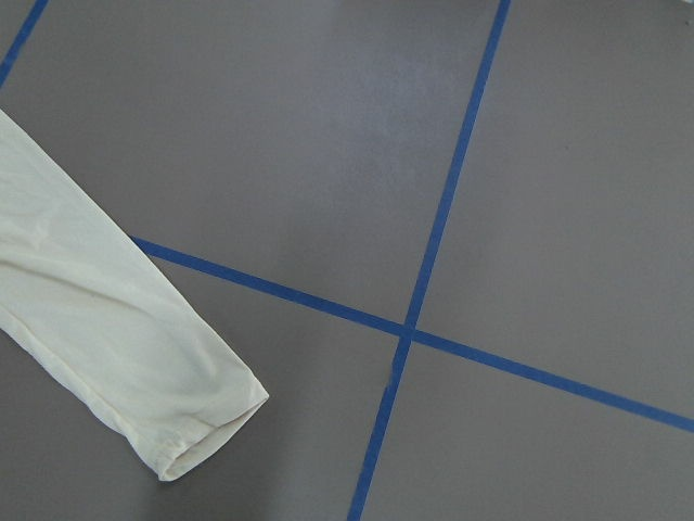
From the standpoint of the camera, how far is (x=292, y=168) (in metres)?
0.434

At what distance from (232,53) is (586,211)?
0.347 m

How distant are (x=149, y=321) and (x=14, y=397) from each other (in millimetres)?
113

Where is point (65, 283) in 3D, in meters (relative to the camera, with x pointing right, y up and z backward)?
(-0.226, -0.020, -0.401)

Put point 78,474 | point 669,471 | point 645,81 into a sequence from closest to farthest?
point 78,474 → point 669,471 → point 645,81

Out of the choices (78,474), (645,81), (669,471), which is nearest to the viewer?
(78,474)

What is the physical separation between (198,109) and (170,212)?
9.6cm

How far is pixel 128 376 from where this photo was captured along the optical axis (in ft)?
1.271

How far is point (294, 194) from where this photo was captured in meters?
0.429

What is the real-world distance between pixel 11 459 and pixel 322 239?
0.945ft

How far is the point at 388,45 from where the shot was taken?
1.528ft

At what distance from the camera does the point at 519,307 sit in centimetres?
42.4

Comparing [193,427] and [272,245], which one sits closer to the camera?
[193,427]

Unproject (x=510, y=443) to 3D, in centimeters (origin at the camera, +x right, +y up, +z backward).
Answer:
(12.9, -14.7, -40.0)

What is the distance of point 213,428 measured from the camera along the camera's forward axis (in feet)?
1.259

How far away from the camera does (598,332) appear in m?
0.424

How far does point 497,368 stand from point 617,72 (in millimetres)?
308

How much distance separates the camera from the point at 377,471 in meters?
0.389

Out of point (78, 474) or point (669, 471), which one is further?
point (669, 471)

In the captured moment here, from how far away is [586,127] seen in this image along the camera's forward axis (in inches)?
18.24

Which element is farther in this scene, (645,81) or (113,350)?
(645,81)

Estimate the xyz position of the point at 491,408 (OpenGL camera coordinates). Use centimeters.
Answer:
(11.6, -12.1, -40.5)

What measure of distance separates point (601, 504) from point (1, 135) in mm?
575
